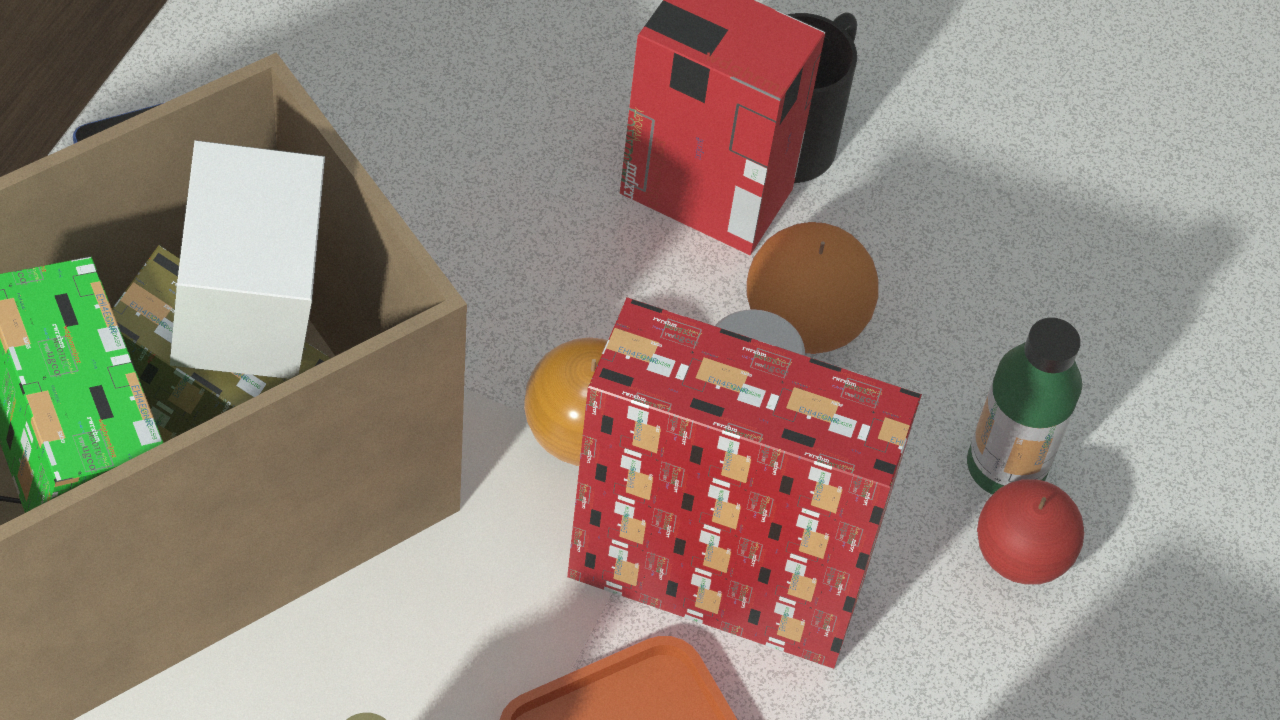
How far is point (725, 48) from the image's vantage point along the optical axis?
1553mm

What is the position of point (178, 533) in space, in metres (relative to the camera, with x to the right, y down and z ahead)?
(-0.244, 0.092, 1.368)

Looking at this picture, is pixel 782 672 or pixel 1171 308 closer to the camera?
pixel 782 672

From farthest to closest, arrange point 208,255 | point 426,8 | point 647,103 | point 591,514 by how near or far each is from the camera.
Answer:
point 426,8, point 647,103, point 591,514, point 208,255

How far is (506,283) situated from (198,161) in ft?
1.045

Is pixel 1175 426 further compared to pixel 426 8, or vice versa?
pixel 426 8

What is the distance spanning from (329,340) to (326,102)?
0.647ft

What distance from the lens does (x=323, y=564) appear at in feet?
4.910

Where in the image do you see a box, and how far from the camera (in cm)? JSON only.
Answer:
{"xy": [734, 480], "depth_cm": 138.0}

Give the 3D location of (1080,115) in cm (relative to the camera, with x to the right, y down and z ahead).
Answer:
(29.9, -16.6, 175.4)

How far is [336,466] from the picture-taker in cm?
141.6

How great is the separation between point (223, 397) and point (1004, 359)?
45.4 cm

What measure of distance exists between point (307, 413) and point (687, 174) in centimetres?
37.7

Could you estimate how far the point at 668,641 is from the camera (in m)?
1.495

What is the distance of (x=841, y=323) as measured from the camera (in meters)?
1.582

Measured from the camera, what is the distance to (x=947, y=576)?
155.1cm

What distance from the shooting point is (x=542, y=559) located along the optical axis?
1.536m

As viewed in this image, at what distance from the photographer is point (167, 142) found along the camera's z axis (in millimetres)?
1439
